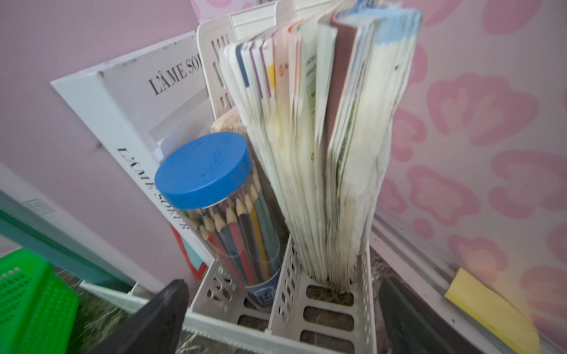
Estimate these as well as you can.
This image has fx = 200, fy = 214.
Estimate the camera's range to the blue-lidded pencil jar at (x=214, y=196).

Approximately 12.4 cm.

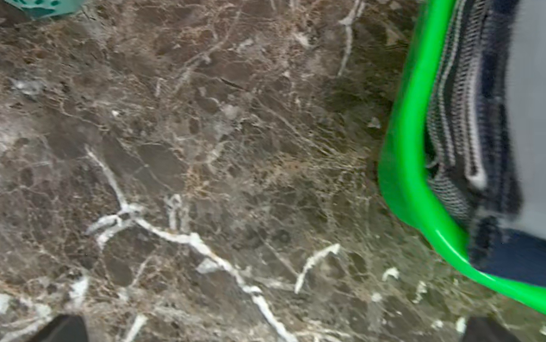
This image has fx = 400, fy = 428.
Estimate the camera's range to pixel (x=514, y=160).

Approximately 18.5 cm.

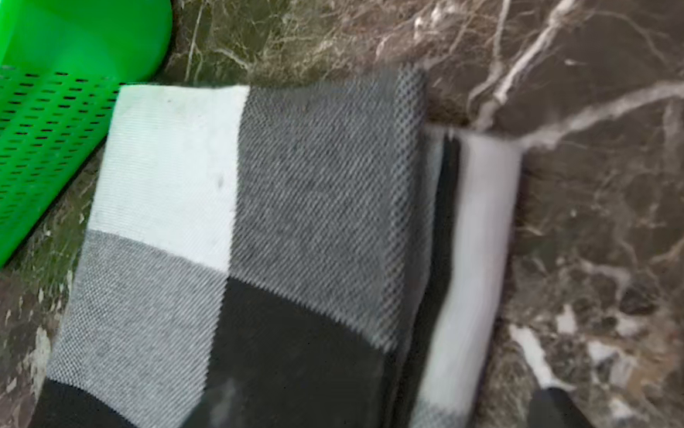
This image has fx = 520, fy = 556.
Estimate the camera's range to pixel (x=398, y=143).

Approximately 16.6 cm.

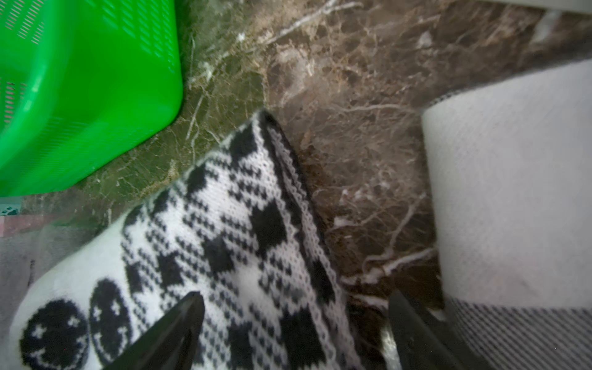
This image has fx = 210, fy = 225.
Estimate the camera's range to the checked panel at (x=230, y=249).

Approximately 10.7 cm.

